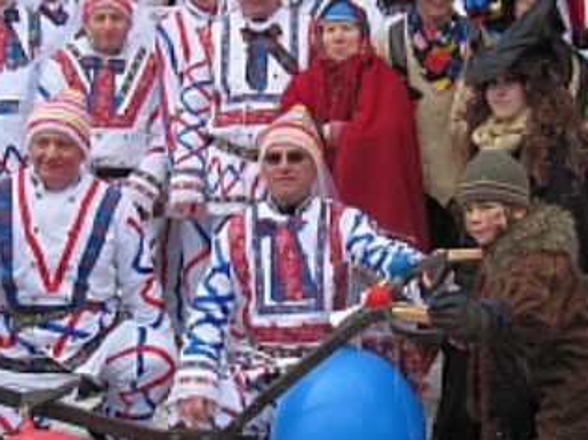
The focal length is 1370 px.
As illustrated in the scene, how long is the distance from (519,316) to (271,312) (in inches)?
41.2

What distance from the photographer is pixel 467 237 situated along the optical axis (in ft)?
16.1

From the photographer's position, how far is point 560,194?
474 centimetres

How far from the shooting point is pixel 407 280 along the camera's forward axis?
12.7ft

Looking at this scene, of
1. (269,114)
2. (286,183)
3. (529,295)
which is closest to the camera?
(529,295)

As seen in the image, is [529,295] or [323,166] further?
[323,166]

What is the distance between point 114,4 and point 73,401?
169cm

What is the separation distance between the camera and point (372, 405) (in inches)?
149

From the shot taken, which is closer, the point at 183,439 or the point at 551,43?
the point at 183,439

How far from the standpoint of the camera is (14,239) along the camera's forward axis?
460 centimetres

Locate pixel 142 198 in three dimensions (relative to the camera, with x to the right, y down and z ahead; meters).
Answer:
(-0.59, -0.08, 5.32)

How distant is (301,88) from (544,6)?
102cm

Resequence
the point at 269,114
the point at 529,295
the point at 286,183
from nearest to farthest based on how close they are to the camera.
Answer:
1. the point at 529,295
2. the point at 286,183
3. the point at 269,114

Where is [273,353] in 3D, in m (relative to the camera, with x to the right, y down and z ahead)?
(-0.07, 0.43, 4.47)

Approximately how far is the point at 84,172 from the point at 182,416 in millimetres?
1169

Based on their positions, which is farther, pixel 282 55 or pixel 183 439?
pixel 282 55

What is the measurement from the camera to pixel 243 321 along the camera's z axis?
4514 mm

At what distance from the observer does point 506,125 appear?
15.4ft

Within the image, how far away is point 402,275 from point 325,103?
139 centimetres

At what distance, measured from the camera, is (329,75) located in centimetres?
515

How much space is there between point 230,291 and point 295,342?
0.27 m

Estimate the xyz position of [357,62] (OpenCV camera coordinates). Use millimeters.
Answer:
(238, -592, 5112)

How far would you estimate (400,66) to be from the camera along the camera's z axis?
5.35m
